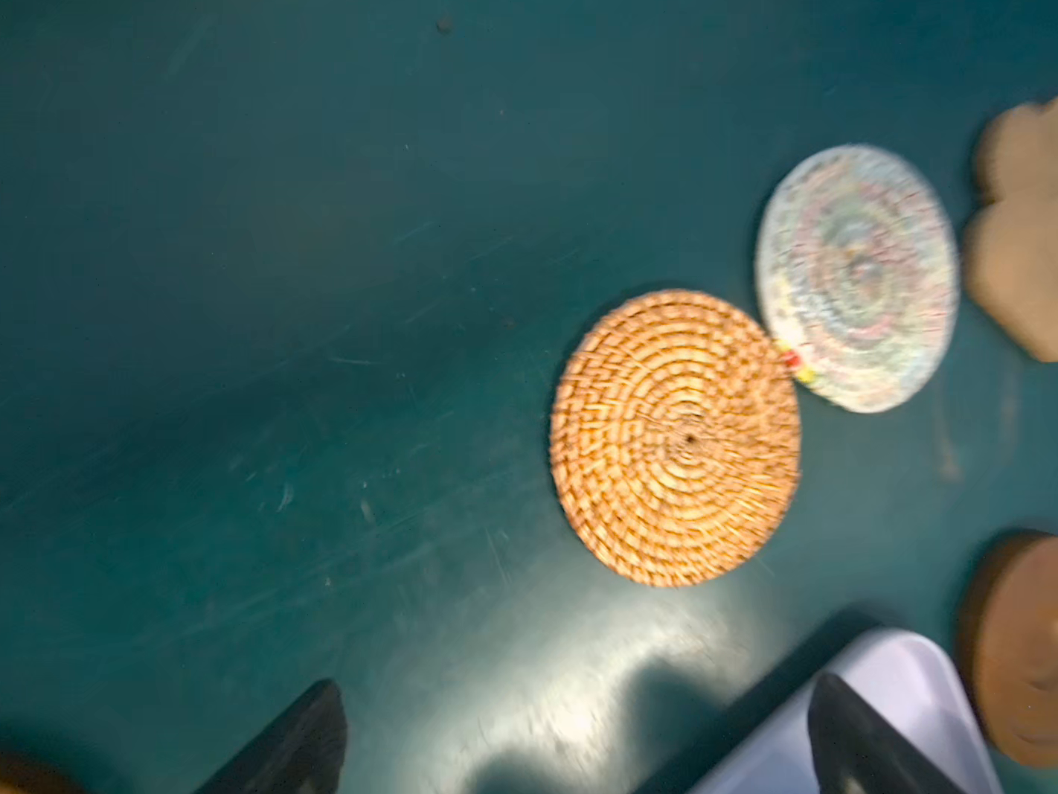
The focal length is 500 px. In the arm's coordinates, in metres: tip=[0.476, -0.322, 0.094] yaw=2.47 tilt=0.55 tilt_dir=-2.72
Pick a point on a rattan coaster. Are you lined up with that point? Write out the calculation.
Rattan coaster: pixel (675, 431)
Where the gripper would land: (503, 568)
Gap right in the image: about 0.065 m
Gap up in the image: about 0.044 m
Image right, in the arm's axes = (cos(yaw), sin(yaw)) = (cos(2.47), sin(2.47)) = (-0.783, 0.622)
Image up, in the arm's axes = (-sin(yaw), cos(yaw)) = (-0.622, -0.783)
Move = gap right * image right + gap up * image up = 0.065 * (-0.783, 0.622) + 0.044 * (-0.622, -0.783) = (-0.078, 0.006) m
Target = tip + move = (0.476, -0.322) + (-0.078, 0.006) = (0.398, -0.316) m
Distance to move = sqrt((-0.078)^2 + 0.006^2) = 0.078 m
Lined up (within 0.02 m)? 0.078 >= 0.02, so no
